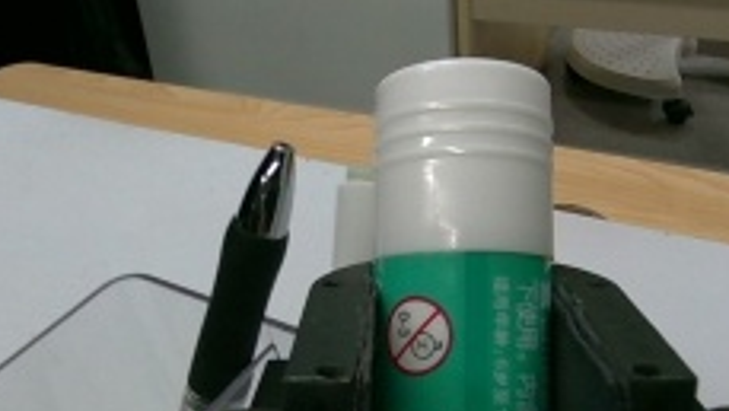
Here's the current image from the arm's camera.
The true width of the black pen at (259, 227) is 1cm.
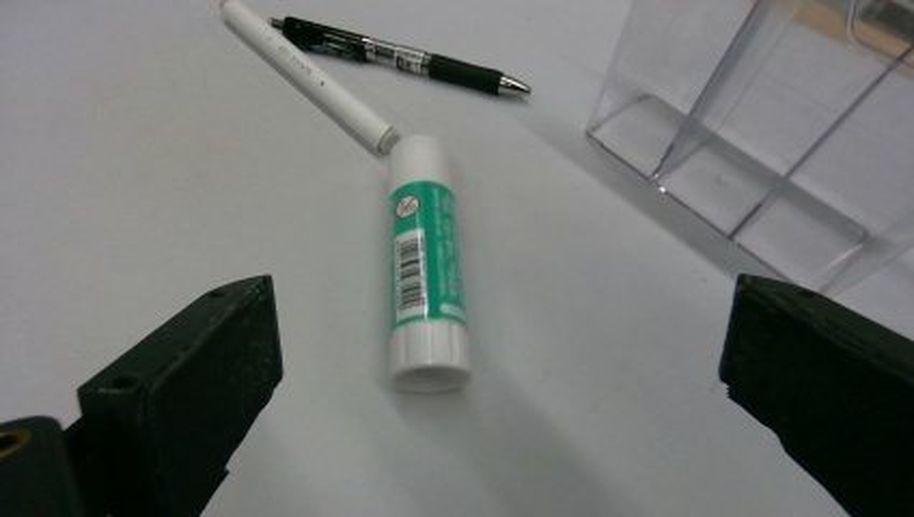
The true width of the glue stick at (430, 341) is 2cm.
